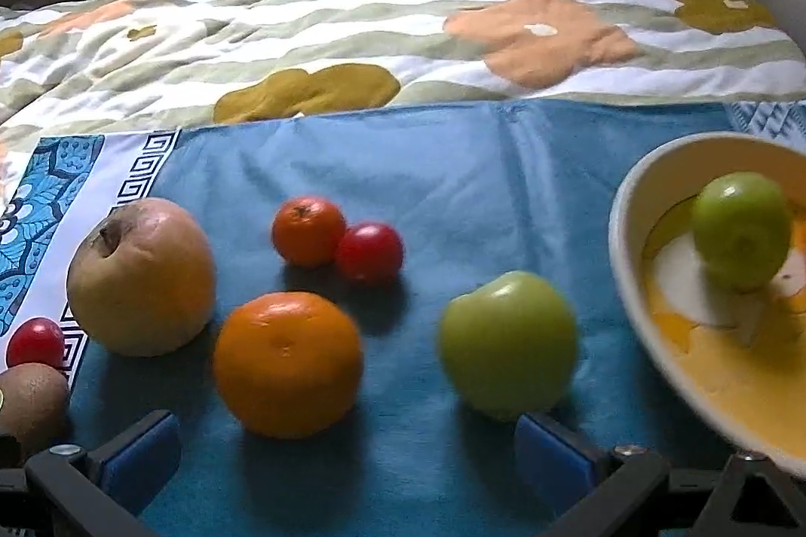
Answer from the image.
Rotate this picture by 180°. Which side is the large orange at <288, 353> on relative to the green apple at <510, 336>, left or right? Right.
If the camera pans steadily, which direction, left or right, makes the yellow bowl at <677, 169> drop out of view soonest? Left.
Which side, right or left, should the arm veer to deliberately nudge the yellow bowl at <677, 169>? Right.
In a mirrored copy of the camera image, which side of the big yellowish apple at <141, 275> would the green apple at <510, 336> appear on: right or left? Left.
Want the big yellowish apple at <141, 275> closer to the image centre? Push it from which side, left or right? Left.
